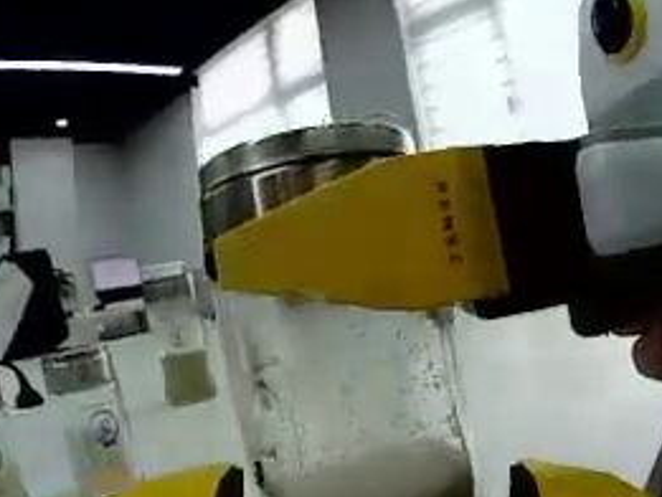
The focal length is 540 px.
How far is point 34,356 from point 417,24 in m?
2.544

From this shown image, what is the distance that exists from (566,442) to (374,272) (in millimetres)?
221

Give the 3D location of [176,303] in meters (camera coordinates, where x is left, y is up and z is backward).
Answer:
(0.144, -0.050, -0.478)

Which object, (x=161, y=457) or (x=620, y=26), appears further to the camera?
(x=161, y=457)

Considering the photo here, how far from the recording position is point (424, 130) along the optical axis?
2.792 metres

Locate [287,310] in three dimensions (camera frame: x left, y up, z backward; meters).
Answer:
(0.008, -0.011, -0.094)

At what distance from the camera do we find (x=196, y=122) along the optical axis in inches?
178.24

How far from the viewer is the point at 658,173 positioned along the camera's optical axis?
7.6cm

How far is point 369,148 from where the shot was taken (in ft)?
0.334

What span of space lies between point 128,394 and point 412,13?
108.55 inches

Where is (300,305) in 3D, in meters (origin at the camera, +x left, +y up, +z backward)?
(0.005, -0.010, -0.094)

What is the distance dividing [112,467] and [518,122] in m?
2.489

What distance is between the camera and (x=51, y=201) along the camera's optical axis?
4.793 metres

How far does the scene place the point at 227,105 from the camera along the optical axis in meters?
4.170

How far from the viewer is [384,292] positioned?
7.9cm

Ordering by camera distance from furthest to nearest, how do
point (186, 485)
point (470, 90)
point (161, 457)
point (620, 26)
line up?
1. point (470, 90)
2. point (161, 457)
3. point (620, 26)
4. point (186, 485)

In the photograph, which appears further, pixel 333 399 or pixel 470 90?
pixel 470 90

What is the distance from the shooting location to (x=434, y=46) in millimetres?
2704

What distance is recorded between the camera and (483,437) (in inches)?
11.04

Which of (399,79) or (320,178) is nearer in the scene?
(320,178)

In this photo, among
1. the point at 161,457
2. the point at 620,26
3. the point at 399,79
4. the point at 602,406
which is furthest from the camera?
the point at 399,79

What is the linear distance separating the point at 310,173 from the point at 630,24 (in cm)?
10.6

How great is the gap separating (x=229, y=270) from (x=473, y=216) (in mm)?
39
